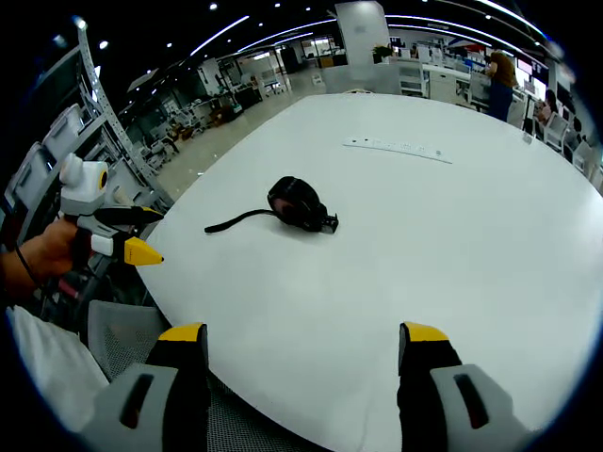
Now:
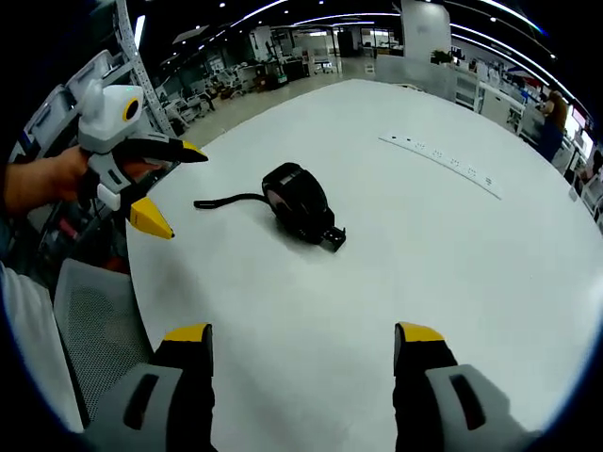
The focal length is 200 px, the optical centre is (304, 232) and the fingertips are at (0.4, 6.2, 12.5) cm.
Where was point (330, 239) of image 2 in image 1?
[327, 224]
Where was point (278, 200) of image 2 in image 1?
[284, 204]
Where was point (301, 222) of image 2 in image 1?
[304, 217]
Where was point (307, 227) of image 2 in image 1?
[309, 219]
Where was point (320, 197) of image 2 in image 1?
[314, 195]
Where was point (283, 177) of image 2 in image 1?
[285, 187]
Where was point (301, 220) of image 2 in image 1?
[304, 215]
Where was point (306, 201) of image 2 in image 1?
[306, 200]
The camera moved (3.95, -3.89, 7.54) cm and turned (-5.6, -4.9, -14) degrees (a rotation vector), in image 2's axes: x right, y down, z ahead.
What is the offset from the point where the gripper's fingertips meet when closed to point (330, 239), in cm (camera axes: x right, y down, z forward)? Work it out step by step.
Same point in image 1: (327, 224)
Lens distortion: small
With the camera's turn undone = (327, 224) rotated by (5.6, 4.9, 14) degrees = (348, 212)
Shift in y = 212 - 239 = -27 px
Pixels from centre = 212 - 232 = -20 px
Depth = (focal length * move down - pixels from centre * move ahead) / shift = (200 * (-3.89) - (-20) * 7.54) / (-27) = (-778 - (-150.8)) / (-27) = -627.2 / (-27) = 23.2 cm
Right of the camera = (x - centre x) * depth / focal length = (330 - 304) * 23.2 / 200 = 3.0 cm
Down from the camera = (y - centre y) * depth / focal length = (239 - 232) * 23.2 / 200 = 0.8 cm
From the fingertips = (right, down, depth) - fingertips = (3.0, 0.8, 23.2) - (0.4, 6.2, 12.5) = (2.6, -5.4, 10.7) cm
Between the fingers? no
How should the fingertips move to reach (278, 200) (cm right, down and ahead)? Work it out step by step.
Same point in image 1: (284, 204)
Lens distortion: small
With the camera's turn undone = (284, 204) rotated by (5.6, 4.9, 14) degrees = (311, 182)
Shift in x = 311 - 278 = 33 px
Pixels from centre = 311 - 304 = 7 px
Depth = (focal length * move right - pixels from centre * move ahead) / shift = (200 * 3.95 - 7 * 7.54) / 33 = (790 - 52.78) / 33 = 737.22 / 33 = 22.3 cm
Right of the camera = (x - centre x) * depth / focal length = (278 - 304) * 22.3 / 200 = -2.9 cm
Down from the camera = (y - centre y) * depth / focal length = (200 - 232) * 22.3 / 200 = -3.6 cm
From the fingertips = (right, down, depth) - fingertips = (-2.9, -3.6, 22.3) - (0.4, 6.2, 12.5) = (-3.3, -9.8, 9.8) cm
Between the fingers? no
